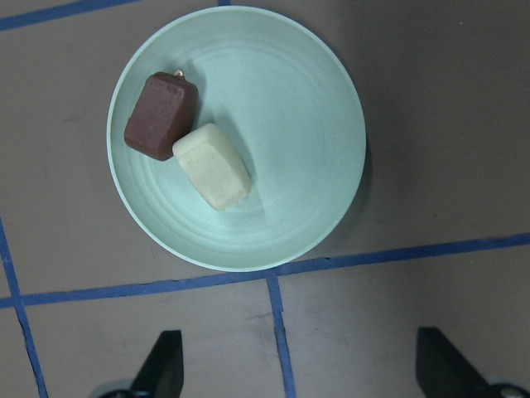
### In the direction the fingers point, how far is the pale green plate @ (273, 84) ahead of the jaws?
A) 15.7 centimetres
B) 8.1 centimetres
A

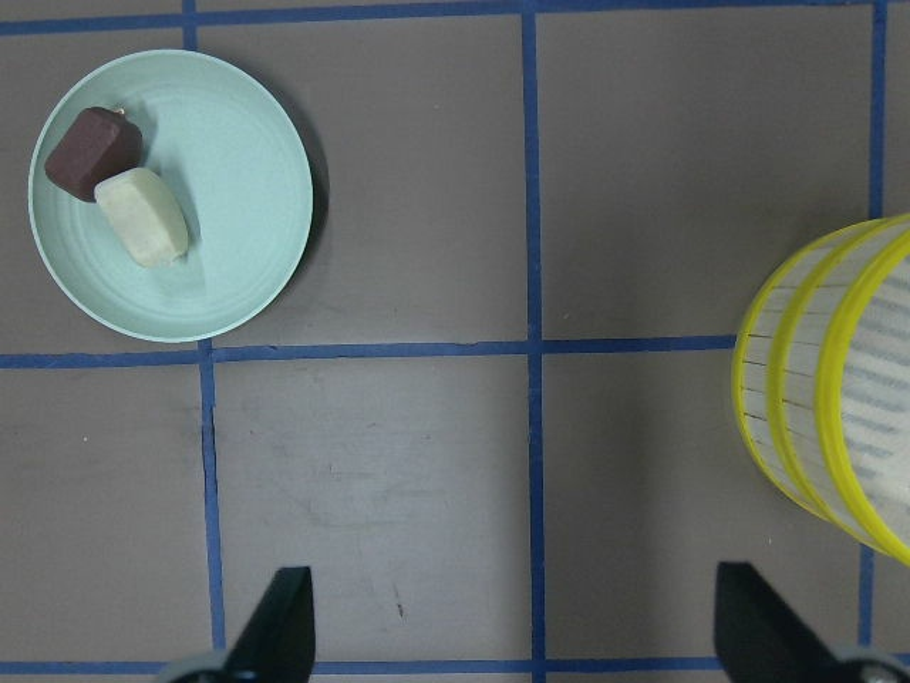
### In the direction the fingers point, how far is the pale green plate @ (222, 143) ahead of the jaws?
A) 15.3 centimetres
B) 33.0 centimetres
B

